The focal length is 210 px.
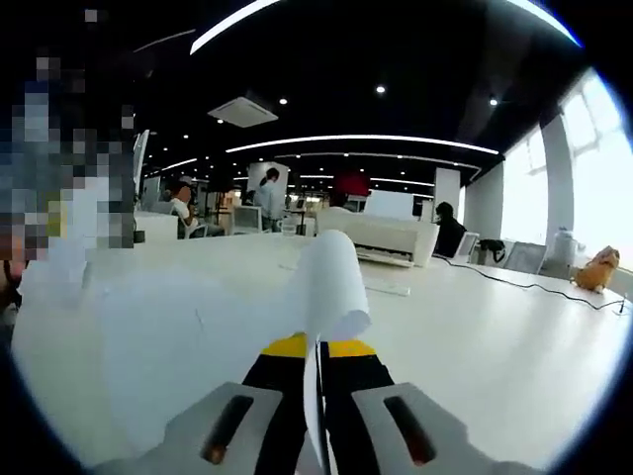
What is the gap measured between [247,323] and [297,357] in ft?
0.521

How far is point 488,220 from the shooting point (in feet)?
11.514

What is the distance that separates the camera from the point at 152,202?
2.604 meters

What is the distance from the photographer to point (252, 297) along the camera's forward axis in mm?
292

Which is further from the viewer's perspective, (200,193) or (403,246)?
(200,193)

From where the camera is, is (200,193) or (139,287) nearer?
(139,287)

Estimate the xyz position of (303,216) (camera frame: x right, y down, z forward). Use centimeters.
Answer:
(-24.2, -42.4, 365.1)

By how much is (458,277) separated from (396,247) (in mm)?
240

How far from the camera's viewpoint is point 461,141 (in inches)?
119.26

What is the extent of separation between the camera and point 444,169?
14.687ft

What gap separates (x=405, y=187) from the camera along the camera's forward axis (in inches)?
197.01

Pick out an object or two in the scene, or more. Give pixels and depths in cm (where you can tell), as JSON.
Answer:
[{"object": "thin white sheet", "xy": [331, 282]}, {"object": "black cable", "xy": [534, 285]}, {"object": "orange plush toy", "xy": [598, 267]}, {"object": "table", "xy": [495, 346]}, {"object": "white printer", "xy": [391, 237], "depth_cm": 67.1}]

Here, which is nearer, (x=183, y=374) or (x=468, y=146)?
(x=183, y=374)

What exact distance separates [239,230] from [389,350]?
2810 mm

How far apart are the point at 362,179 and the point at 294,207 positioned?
129.0 cm

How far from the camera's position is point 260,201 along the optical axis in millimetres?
3165

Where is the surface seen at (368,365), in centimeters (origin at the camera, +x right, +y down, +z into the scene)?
(2.1, 5.2, 7.3)

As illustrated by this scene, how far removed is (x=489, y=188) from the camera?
11.618 ft
